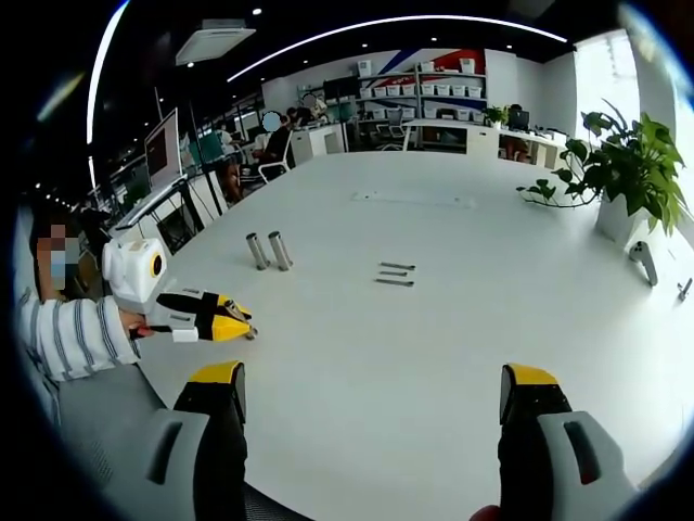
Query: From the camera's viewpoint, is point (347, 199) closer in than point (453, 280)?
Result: no
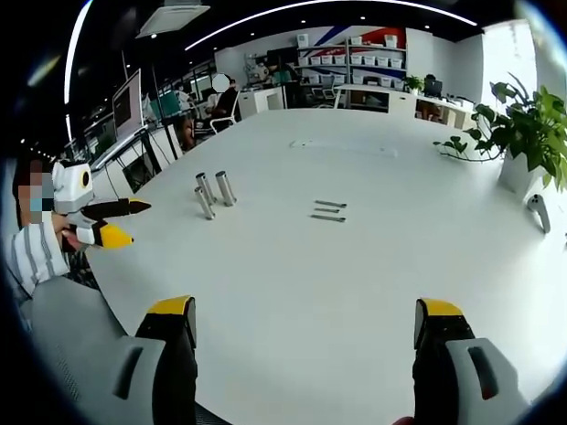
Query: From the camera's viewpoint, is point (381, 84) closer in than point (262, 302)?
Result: no
